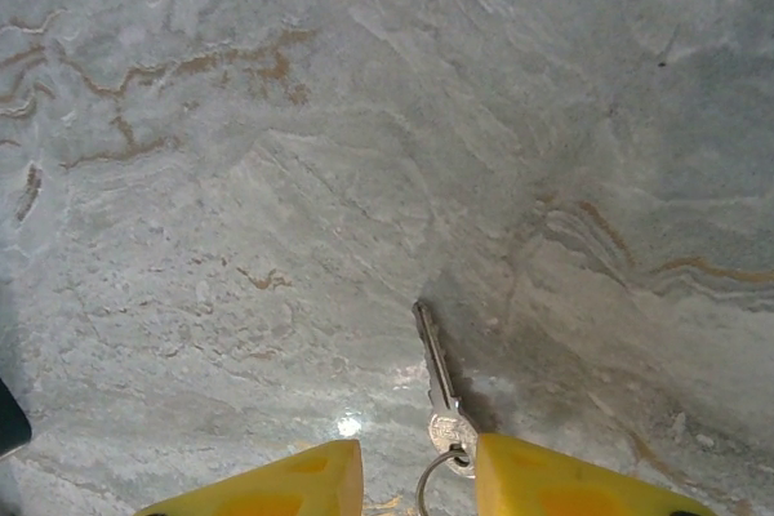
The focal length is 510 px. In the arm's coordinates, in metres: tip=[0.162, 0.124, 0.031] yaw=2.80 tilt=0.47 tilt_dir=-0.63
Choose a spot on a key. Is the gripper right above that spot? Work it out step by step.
Key: pixel (452, 431)
Where the gripper would land: (458, 408)
Offset right in the image ~ -0.002 m
Offset up in the image ~ -0.007 m
Image right, in the arm's axes = (cos(yaw), sin(yaw)) = (cos(2.80), sin(2.80)) = (-0.942, 0.335)
Image up, in the arm's axes = (-sin(yaw), cos(yaw)) = (-0.335, -0.942)
Move = offset right * image right + offset up * image up = -0.002 * (-0.942, 0.335) + (-0.007) * (-0.335, -0.942) = (0.004, 0.006) m
New position = tip + move = (0.162, 0.124) + (0.004, 0.006) = (0.166, 0.130) m
Length of the move = sqrt(0.004**2 + 0.006**2) = 0.007 m
Lined up (within 0.02 m)? 0.007 < 0.02, so yes
